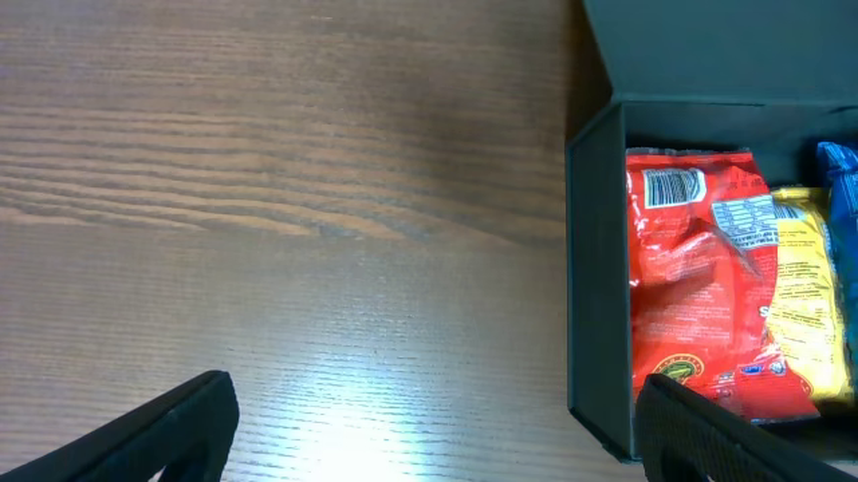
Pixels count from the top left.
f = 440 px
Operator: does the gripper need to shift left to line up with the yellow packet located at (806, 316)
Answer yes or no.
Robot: No.
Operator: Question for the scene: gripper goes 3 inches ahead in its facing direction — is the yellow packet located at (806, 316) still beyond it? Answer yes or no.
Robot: Yes.
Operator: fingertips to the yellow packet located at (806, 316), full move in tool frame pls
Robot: 8.4 inches to the right, 2.9 inches down, 5.2 inches forward.
